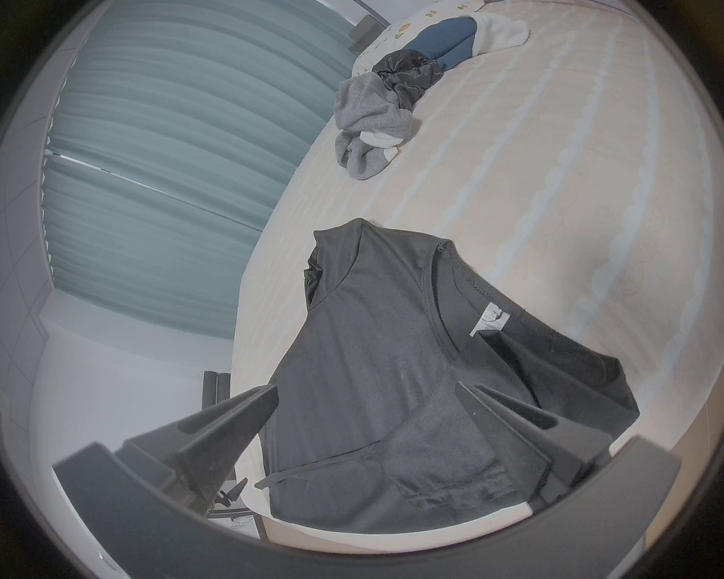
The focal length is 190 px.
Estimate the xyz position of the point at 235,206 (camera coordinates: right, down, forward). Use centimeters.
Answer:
(-102.8, -68.2, 134.9)

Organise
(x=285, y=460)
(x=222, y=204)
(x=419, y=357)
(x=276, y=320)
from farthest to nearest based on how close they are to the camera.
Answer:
(x=222, y=204), (x=276, y=320), (x=285, y=460), (x=419, y=357)

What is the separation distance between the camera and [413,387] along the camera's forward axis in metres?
0.171

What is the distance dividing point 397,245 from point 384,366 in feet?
0.448

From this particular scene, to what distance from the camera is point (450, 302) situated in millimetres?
168

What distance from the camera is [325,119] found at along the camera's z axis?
114.5 cm

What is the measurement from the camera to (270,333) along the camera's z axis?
1.687ft

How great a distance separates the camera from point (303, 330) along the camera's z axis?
35.2cm

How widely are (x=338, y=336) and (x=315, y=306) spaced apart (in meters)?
0.087

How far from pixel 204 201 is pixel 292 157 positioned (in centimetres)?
79.5

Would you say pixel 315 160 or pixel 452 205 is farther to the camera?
pixel 315 160

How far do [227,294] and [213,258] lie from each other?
0.492 m

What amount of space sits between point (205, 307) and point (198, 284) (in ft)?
1.161

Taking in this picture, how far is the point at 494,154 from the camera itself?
16.1cm

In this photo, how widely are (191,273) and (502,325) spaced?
2344 mm

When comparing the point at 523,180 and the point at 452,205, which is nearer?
the point at 523,180

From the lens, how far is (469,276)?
16.1cm

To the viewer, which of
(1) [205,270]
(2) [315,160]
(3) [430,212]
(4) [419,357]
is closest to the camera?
(4) [419,357]

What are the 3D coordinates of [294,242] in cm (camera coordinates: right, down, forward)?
(-20.1, -14.0, 55.6)

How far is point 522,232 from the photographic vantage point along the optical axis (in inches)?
5.24

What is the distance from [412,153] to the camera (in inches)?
10.35

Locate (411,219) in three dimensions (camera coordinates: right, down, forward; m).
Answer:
(0.062, -0.088, 0.233)

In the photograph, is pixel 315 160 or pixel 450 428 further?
pixel 315 160
